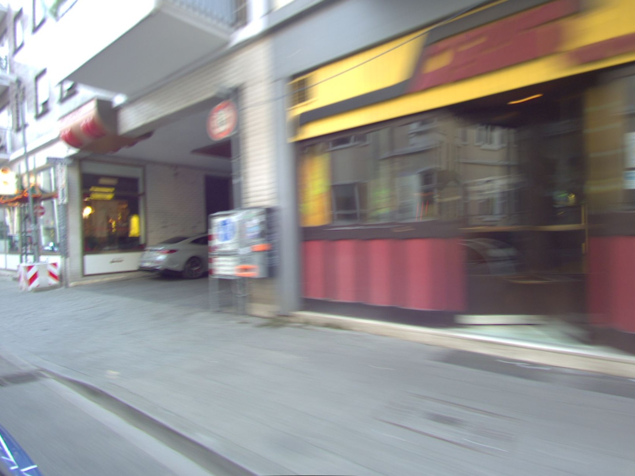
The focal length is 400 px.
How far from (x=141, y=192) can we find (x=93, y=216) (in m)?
2.66

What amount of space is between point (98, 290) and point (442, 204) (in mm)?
9717

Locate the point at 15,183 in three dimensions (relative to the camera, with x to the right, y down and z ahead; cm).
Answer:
(-1127, -199, 1459)

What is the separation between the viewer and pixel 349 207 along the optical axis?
660 cm

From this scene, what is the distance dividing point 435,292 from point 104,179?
1196cm

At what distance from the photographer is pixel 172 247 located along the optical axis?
38.5 ft

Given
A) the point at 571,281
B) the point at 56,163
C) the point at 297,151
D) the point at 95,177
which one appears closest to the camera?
the point at 571,281

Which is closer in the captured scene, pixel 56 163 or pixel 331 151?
pixel 331 151

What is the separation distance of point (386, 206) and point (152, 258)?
8.21m

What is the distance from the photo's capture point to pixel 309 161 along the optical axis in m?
5.77

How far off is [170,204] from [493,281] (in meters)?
12.1

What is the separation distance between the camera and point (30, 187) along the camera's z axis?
13.2m

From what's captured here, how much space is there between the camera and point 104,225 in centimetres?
1508

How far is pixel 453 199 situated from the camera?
15.0 ft

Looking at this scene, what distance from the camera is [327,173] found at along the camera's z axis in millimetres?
5482

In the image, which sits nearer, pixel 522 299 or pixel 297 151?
pixel 522 299

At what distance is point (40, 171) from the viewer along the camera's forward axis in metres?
13.4

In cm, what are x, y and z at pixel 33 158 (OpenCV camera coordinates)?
(-957, -261, 1319)

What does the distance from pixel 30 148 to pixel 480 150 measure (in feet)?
45.4

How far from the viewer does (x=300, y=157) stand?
19.4ft

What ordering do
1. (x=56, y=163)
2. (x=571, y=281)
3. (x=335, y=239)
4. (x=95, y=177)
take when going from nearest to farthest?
(x=571, y=281) → (x=335, y=239) → (x=56, y=163) → (x=95, y=177)

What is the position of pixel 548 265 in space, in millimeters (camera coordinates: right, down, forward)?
(2647, 308, 4580)
